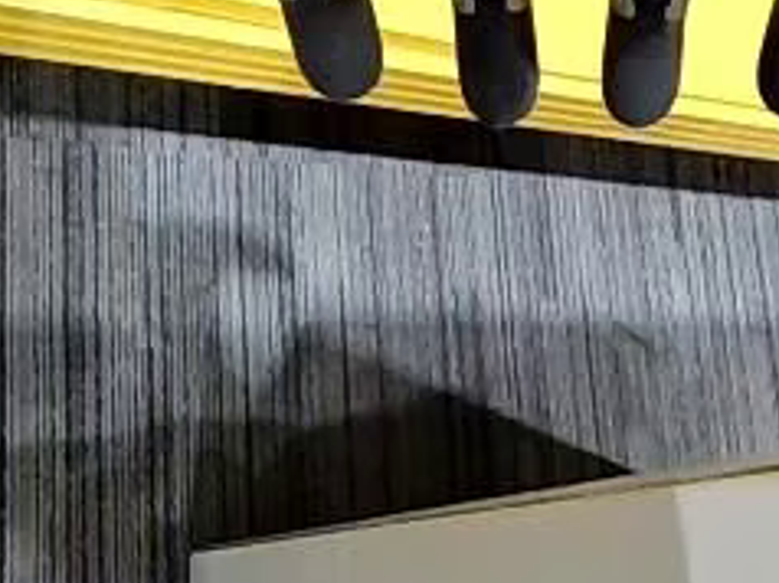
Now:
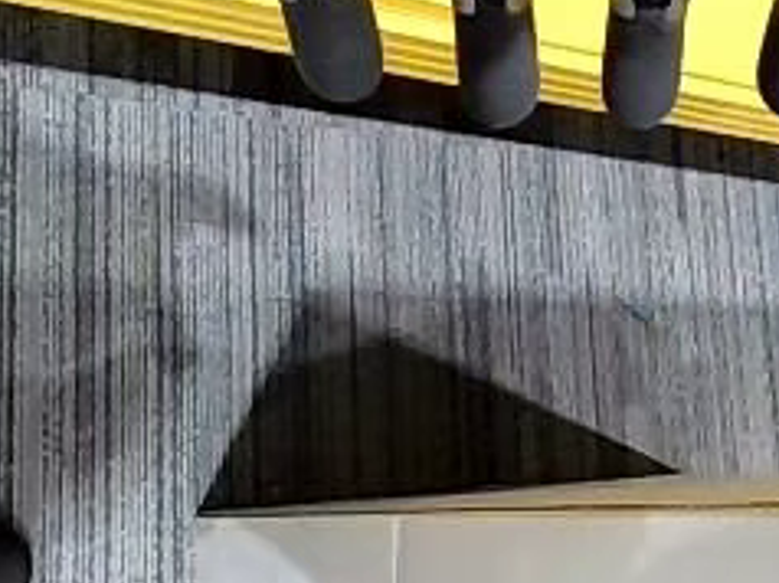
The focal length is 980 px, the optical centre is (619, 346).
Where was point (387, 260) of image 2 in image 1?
[379, 292]
